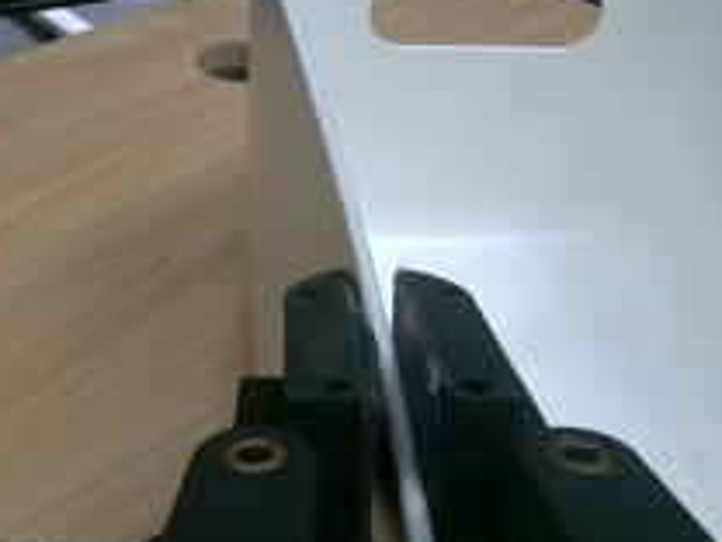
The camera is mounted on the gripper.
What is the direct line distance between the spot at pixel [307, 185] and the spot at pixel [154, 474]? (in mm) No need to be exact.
130 mm.
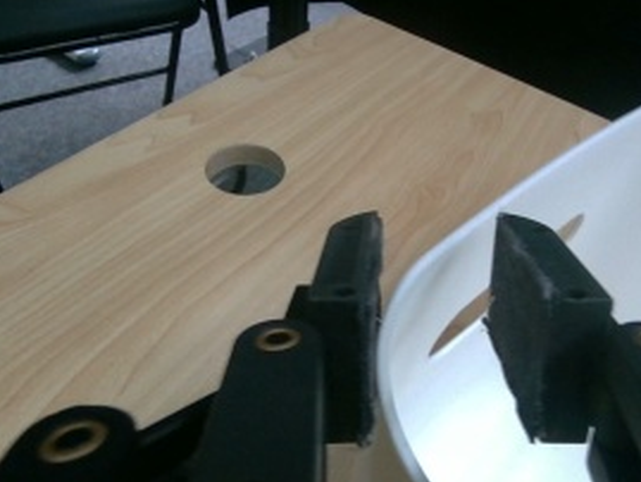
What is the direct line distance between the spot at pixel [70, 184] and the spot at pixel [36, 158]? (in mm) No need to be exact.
974 mm.
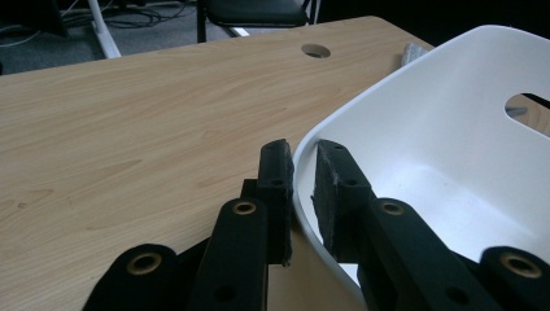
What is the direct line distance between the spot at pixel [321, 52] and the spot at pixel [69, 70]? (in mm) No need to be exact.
359 mm.
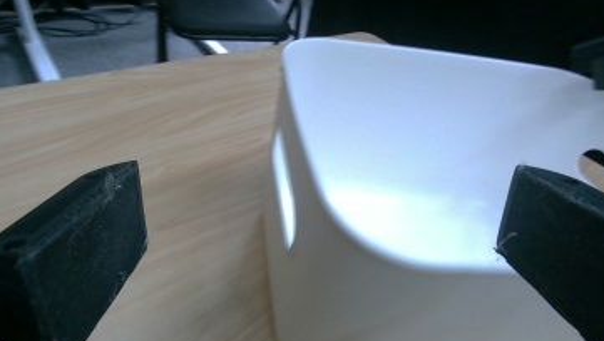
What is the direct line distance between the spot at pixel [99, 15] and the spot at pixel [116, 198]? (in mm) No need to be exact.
2161 mm.
